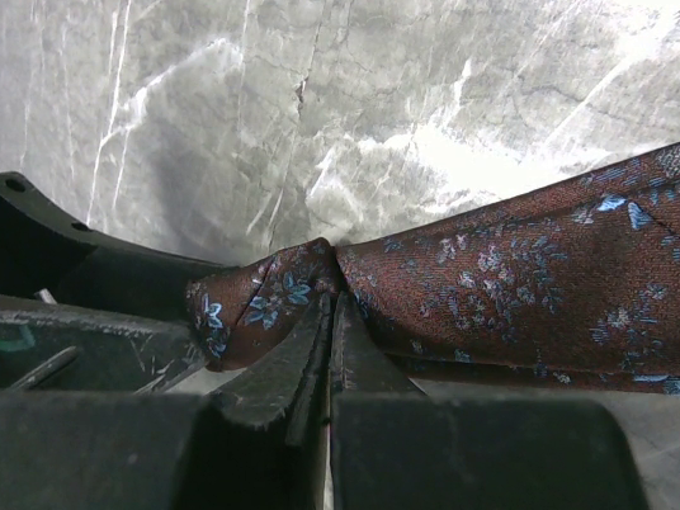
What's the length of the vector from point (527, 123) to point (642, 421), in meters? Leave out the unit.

0.065

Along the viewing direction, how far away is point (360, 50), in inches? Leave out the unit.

5.2

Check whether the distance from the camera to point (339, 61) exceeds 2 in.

yep

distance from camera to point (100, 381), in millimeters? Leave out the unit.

147

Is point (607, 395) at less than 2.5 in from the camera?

nope

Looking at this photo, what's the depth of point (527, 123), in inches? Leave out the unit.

4.1

